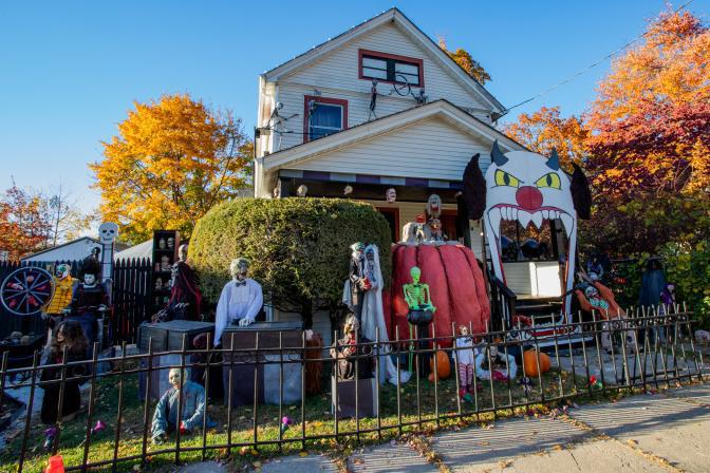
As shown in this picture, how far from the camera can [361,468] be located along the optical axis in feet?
10.3

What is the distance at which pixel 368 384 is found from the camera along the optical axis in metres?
4.23

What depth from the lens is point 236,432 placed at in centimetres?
401

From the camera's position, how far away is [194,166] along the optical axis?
1998 cm

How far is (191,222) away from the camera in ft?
68.2

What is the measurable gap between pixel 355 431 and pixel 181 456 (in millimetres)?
1596

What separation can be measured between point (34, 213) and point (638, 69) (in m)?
36.0

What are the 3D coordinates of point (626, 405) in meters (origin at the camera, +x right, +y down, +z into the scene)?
(3.17, 1.98, 4.36)

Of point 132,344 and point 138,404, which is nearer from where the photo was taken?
point 138,404

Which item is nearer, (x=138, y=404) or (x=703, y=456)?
(x=703, y=456)

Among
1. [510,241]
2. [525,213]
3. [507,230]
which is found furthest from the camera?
[507,230]

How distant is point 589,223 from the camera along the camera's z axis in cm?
1183

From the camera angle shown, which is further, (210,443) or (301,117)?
(301,117)

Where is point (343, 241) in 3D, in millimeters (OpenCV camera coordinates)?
(-195, 84, 6562)

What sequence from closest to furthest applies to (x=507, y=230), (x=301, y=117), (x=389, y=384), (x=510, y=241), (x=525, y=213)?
(x=389, y=384) < (x=525, y=213) < (x=510, y=241) < (x=301, y=117) < (x=507, y=230)

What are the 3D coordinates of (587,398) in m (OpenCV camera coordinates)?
(2.90, 2.02, 4.65)

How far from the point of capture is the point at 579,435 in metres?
3.64

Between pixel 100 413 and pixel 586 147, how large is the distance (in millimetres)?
14906

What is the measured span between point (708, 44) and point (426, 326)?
14272 millimetres

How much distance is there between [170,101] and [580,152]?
21679 millimetres

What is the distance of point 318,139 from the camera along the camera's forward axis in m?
8.34

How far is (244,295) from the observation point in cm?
571

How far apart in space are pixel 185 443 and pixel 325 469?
4.98 feet
